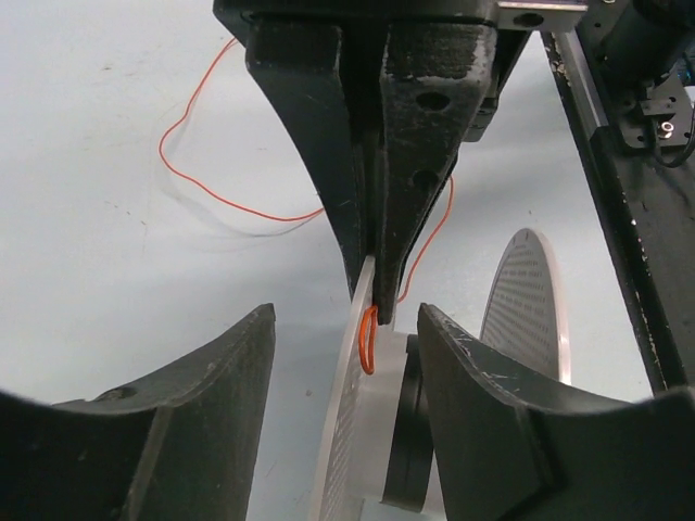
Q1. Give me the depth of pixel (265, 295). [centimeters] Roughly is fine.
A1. roughly 35cm

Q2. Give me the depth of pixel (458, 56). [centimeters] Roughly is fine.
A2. roughly 9cm

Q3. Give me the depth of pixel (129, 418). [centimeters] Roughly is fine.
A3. roughly 5cm

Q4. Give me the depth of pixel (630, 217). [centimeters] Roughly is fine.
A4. roughly 35cm

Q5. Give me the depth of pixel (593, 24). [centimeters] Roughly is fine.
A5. roughly 42cm

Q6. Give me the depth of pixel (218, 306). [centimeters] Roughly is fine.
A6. roughly 35cm

